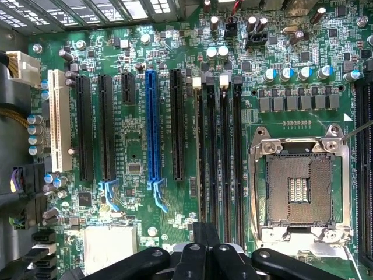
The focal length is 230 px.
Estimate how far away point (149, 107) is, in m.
0.187
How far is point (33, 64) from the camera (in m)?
0.197
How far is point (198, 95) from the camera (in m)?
0.182
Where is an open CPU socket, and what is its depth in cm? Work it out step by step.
Location: (300, 186)
Edge pixels: (298, 137), (299, 255)
Span in the image = √((299 - 298)² + (255 - 137)²) = 118 px
Real span ≈ 9.3 cm
Depth = focal length · real span / span in the image = 230 · 9.3 / 118 = 18.1 cm
